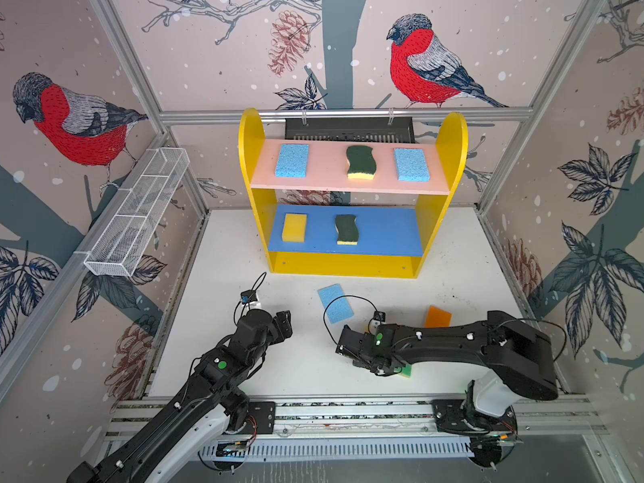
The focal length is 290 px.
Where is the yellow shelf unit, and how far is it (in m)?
(325, 207), 1.260 m
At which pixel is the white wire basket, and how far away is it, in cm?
(122, 244), 72.0 cm
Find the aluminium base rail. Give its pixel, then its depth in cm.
(538, 417), 75.7 cm
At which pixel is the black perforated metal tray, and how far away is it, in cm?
(315, 128), 95.8 cm
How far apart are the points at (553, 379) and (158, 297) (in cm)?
104.3
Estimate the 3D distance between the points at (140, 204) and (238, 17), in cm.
56.9
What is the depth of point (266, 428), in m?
0.728
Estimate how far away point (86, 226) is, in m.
0.695
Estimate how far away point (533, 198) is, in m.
0.955
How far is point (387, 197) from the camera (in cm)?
125.7
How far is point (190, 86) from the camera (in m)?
0.896
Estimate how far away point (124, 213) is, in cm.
75.6
